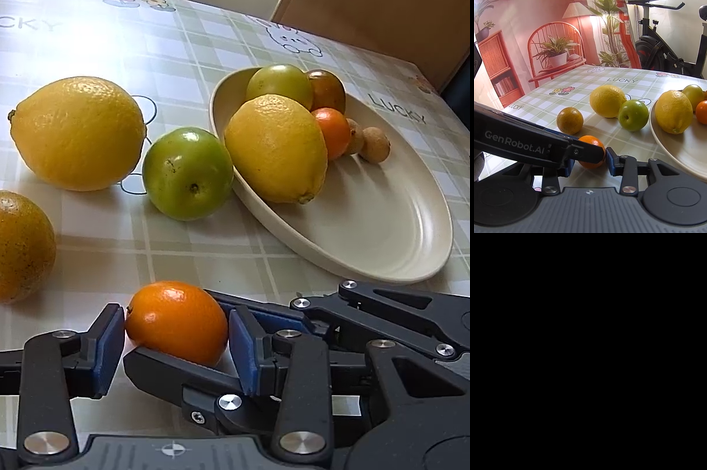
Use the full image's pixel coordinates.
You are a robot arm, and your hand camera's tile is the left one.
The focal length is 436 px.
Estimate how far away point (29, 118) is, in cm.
17.9
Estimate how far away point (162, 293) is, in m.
0.146
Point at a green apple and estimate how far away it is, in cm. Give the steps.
Pixel: (188, 173)
Opposite edges: (173, 130), (202, 217)
Apparent size = √((202 − 173)² + (217 − 130)²) = 92 px
Real size ≈ 4.4 cm
Depth = focal length × real size / apparent size = 436 × 4.4 / 92 = 20.9 cm
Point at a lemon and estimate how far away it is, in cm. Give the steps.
Pixel: (79, 134)
Opposite edges: (24, 163), (138, 105)
Apparent size = √((138 − 24)² + (163 − 105)²) = 128 px
Real size ≈ 5.7 cm
Depth = focal length × real size / apparent size = 436 × 5.7 / 128 = 19.4 cm
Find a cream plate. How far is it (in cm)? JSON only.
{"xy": [387, 227], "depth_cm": 27.1}
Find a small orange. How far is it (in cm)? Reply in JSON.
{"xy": [178, 323], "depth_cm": 13.9}
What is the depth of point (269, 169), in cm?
21.8
